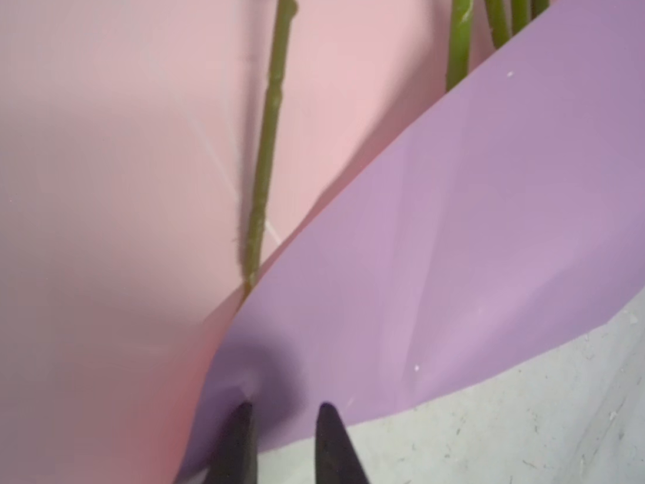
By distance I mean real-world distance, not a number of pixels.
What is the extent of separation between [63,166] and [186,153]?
0.02m

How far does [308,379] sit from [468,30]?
0.333 ft

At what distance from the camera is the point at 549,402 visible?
7.35 inches

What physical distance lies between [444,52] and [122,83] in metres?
0.09

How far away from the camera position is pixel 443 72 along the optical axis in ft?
0.38

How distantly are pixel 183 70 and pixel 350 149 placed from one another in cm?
4.6

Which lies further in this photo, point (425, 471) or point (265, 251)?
point (425, 471)

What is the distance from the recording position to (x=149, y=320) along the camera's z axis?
85mm

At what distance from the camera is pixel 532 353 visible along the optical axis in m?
0.17

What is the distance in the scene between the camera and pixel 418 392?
0.13 meters

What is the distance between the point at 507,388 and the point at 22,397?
0.524ft

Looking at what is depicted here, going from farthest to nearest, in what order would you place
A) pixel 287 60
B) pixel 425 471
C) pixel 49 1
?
pixel 425 471 > pixel 287 60 > pixel 49 1

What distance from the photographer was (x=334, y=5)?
0.308ft

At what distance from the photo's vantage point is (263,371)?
101 mm

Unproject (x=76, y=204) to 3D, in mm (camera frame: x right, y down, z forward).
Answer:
(-47, -7, 72)

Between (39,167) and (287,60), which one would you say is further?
(287,60)

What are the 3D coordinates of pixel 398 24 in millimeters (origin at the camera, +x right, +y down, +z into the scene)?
(21, -56, 106)

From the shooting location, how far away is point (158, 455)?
0.09m

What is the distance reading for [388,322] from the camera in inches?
4.71

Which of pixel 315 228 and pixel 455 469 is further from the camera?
pixel 455 469

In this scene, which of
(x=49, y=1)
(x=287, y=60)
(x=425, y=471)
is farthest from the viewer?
(x=425, y=471)

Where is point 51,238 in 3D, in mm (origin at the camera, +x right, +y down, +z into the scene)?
(-51, -1, 71)

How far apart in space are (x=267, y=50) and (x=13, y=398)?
0.08m
